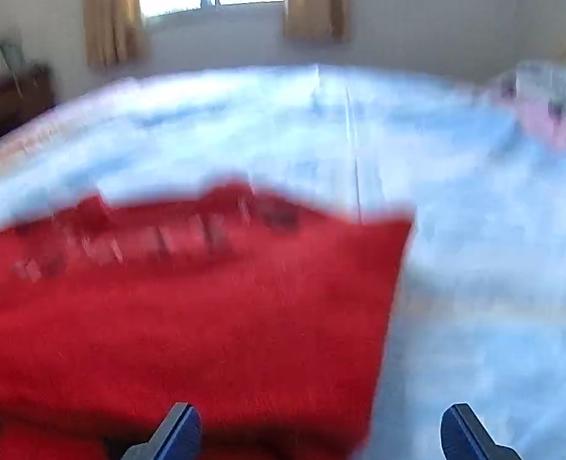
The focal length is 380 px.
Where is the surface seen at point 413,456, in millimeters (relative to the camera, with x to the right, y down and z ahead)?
(49, 84, 119)

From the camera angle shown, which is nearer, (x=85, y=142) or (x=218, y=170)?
(x=218, y=170)

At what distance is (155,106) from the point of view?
0.779m

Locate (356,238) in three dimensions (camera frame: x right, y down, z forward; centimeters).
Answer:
(4.1, 0.5, 21.3)

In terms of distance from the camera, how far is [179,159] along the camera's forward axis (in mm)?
432

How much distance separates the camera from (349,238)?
214 mm

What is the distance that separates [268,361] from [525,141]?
59.3 centimetres

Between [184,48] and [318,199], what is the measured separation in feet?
6.810

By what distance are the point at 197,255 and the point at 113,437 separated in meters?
0.122

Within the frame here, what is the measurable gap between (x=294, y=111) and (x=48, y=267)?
47.0cm

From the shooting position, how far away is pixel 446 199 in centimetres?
31.2

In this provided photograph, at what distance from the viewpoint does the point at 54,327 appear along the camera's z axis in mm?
165

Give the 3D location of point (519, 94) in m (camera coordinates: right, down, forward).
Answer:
(0.741, -0.485, 1.021)

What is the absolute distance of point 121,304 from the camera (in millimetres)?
181

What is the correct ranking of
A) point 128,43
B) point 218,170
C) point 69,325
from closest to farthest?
point 69,325 → point 218,170 → point 128,43

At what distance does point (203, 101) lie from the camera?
77.4cm

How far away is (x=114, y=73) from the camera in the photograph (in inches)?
81.27

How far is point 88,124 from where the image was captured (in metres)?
0.723

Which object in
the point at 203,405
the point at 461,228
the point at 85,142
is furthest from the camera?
the point at 85,142

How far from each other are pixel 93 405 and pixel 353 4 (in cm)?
212.4

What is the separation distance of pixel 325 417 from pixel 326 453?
0.49 inches

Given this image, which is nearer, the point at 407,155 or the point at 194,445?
the point at 194,445

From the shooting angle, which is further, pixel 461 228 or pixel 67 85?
pixel 67 85
